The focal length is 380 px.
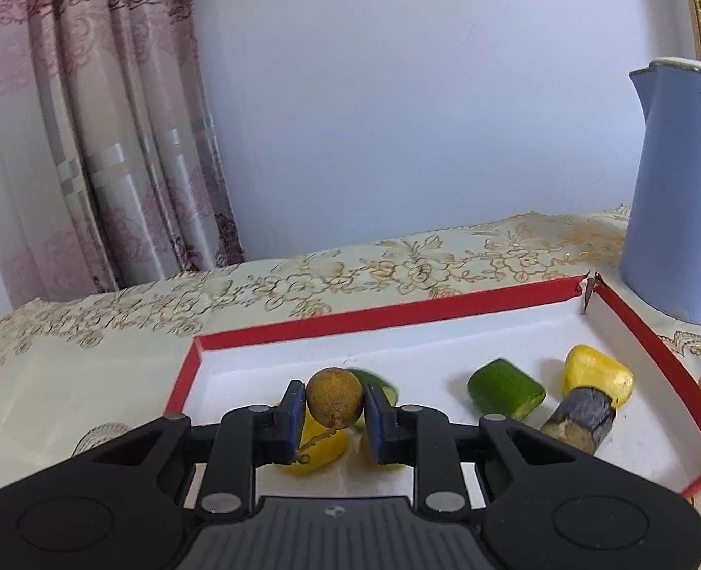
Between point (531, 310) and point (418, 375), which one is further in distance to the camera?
point (531, 310)

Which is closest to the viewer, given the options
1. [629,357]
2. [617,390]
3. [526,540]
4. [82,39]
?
[526,540]

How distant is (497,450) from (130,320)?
38.9cm

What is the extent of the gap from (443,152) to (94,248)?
81.8 centimetres

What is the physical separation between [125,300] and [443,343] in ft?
1.186

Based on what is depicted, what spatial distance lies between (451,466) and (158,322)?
349mm

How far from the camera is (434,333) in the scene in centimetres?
26.9

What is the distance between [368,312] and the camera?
10.47 inches

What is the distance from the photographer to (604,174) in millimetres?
774

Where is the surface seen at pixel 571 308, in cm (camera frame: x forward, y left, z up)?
(27.2, -17.9, -1.7)

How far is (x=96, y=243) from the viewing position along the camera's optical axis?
2.073ft

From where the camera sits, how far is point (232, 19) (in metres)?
0.840

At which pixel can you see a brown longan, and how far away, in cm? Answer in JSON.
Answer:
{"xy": [335, 400], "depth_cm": 12.3}

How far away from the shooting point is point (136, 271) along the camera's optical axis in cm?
71.0

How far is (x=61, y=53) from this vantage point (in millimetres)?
474

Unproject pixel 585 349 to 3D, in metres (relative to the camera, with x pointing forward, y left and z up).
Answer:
(0.202, -0.146, -0.038)

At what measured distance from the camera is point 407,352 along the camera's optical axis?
264 millimetres

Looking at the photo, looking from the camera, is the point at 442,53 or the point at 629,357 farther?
the point at 442,53
